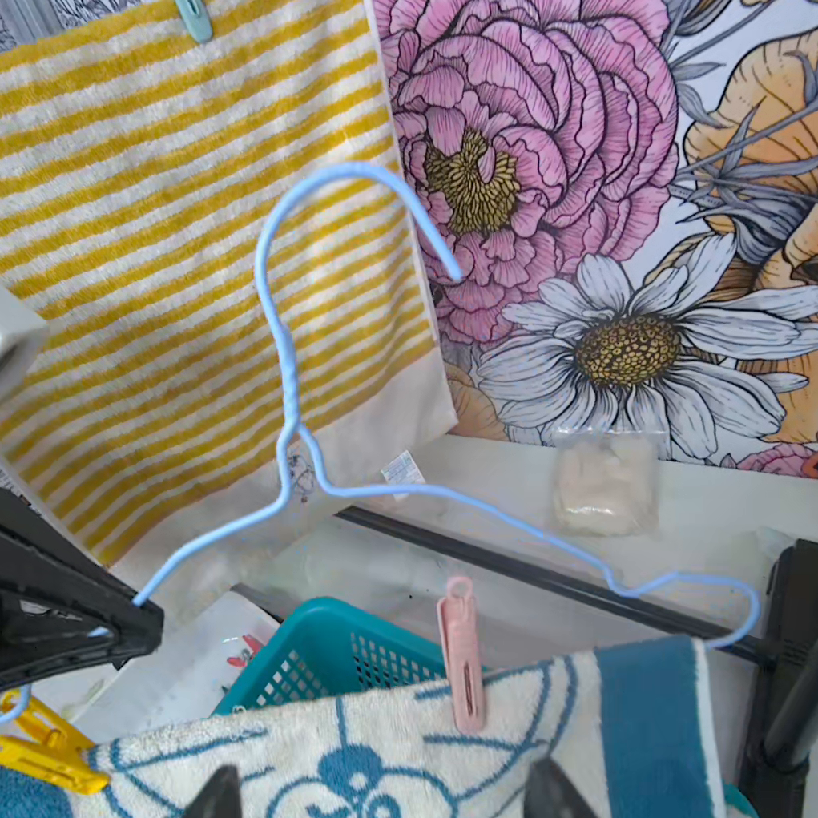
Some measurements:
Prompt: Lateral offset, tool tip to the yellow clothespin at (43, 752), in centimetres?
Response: Something like 14.5 cm to the left.

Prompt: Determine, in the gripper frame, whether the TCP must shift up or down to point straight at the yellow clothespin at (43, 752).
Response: Shift down.

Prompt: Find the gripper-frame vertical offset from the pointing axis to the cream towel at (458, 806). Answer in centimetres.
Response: Shift 15.1 cm down.

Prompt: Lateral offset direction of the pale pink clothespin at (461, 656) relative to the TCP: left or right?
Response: Hmm, right.

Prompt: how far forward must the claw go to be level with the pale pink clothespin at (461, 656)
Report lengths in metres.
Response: The pale pink clothespin at (461, 656): 0.119 m.

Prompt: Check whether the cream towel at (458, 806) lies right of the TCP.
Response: Yes

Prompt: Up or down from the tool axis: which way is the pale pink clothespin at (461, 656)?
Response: Move down.

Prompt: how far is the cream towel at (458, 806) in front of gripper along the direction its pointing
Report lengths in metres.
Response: Estimated 0.098 m.

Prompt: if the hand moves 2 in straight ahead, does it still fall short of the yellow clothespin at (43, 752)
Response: Yes

